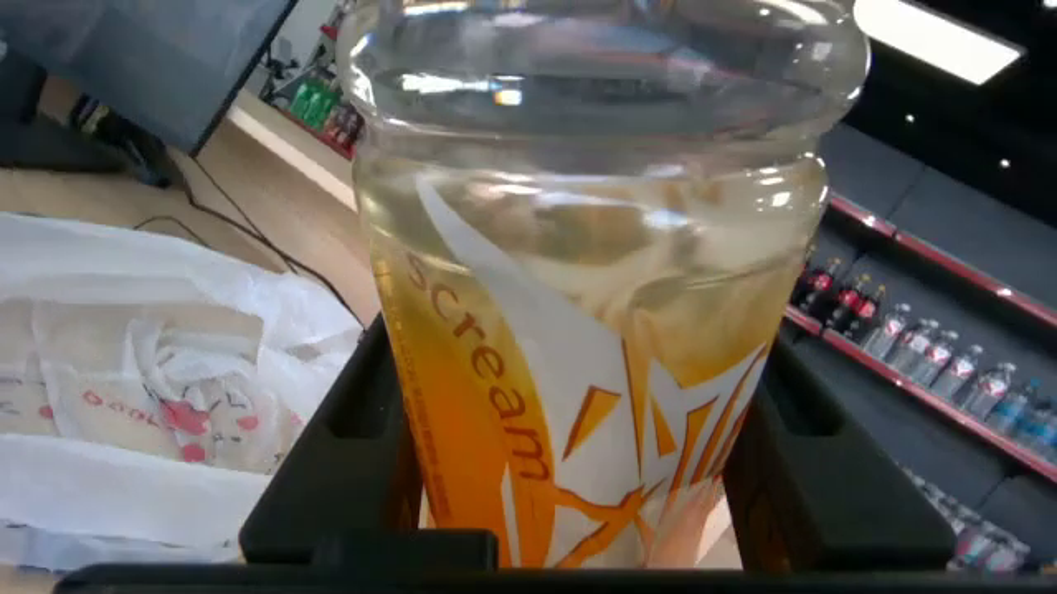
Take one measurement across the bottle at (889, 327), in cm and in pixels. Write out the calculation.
Actual span ~ 22.4 cm
Edge pixels: (870, 355), (905, 304)
Span in pixels = sqrt((905 - 870)**2 + (355 - 304)**2) = 62 px
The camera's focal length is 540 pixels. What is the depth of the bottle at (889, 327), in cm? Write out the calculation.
Depth = focal length * actual span / span in pixels = 540 * 22.4 / 62 = 195.1 cm
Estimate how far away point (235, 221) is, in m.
0.771
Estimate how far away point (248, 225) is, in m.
0.768
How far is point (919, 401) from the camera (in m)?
1.965
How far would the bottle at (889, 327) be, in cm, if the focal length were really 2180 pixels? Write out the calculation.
Depth = focal length * actual span / span in pixels = 2180 * 22.4 / 62 = 787.6 cm
